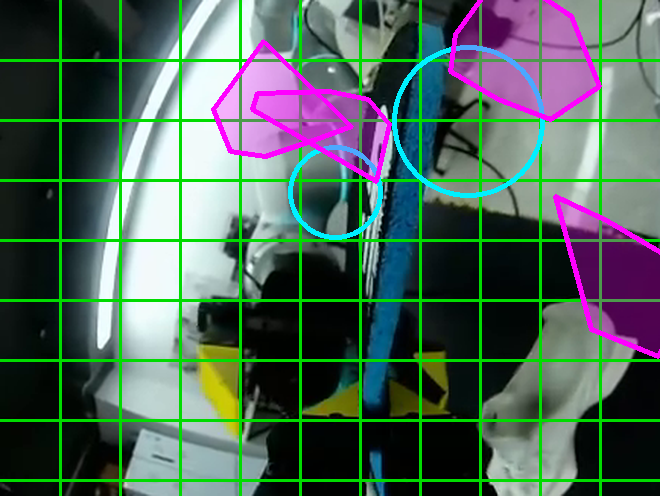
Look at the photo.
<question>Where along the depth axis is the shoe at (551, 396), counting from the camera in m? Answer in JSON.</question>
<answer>{"result_m": 0.26}</answer>
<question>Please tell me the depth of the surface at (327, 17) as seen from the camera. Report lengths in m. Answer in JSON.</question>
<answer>{"result_m": 0.49}</answer>
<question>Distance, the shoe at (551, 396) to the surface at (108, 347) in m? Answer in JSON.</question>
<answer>{"result_m": 4.21}</answer>
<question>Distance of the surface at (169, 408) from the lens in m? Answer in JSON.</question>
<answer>{"result_m": 2.95}</answer>
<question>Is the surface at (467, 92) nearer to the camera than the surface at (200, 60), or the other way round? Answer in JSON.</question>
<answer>{"result": "surface at (467, 92)"}</answer>
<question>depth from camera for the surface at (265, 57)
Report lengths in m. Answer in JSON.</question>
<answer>{"result_m": 2.73}</answer>
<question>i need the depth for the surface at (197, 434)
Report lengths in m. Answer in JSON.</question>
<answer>{"result_m": 2.79}</answer>
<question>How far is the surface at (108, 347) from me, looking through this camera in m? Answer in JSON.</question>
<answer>{"result_m": 3.08}</answer>
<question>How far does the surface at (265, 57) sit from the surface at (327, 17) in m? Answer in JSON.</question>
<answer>{"result_m": 2.75}</answer>
